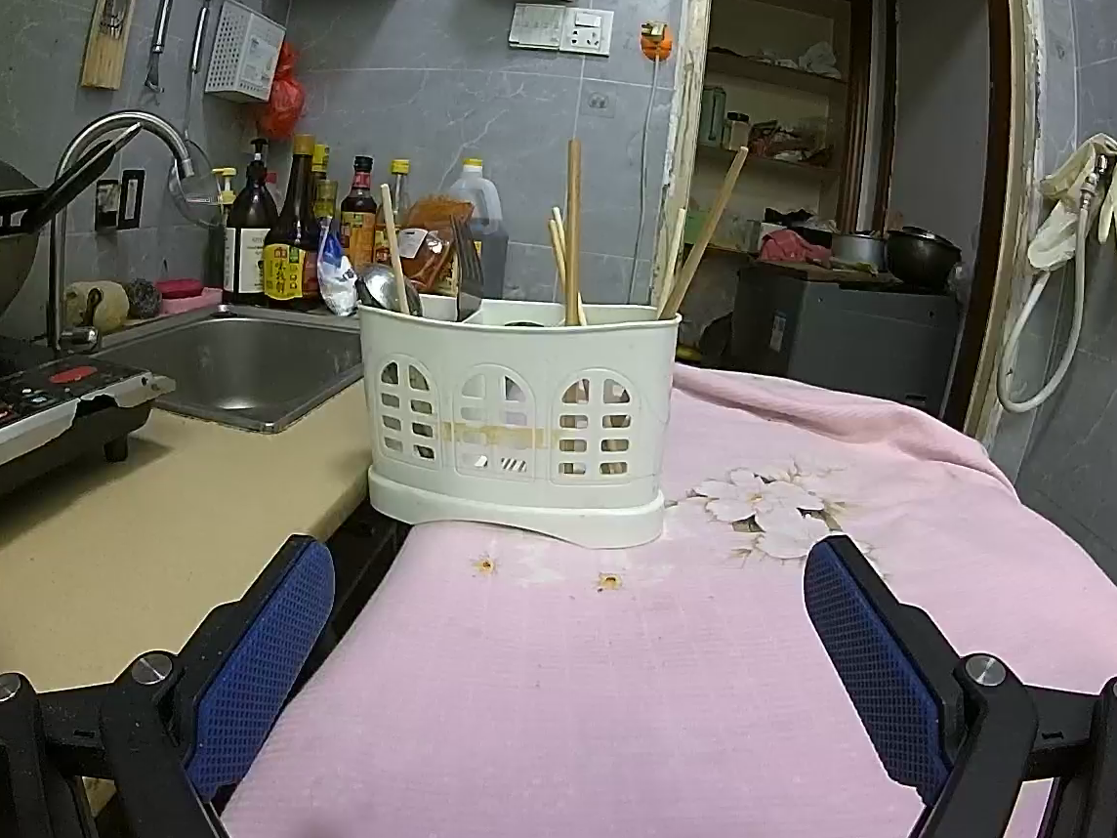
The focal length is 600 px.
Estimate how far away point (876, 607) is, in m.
0.08
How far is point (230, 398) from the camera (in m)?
0.78
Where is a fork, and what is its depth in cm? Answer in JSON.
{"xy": [468, 272], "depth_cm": 36.4}
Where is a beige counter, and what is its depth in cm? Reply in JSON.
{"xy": [150, 526], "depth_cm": 25.7}
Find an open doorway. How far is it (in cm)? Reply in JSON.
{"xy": [844, 106], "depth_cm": 199.2}
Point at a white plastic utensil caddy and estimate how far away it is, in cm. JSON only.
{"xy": [518, 414], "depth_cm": 31.3}
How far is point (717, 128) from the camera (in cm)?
211.1
